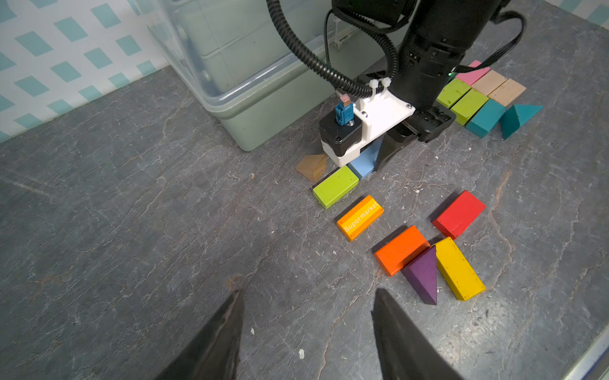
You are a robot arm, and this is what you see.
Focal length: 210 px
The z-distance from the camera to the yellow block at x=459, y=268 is 24.1 cm.
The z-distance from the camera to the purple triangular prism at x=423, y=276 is 22.9 cm.
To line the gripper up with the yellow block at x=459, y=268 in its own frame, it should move 17.3 cm right and 10.0 cm down.
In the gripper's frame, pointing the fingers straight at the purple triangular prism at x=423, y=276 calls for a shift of 12.5 cm right and 9.9 cm down.
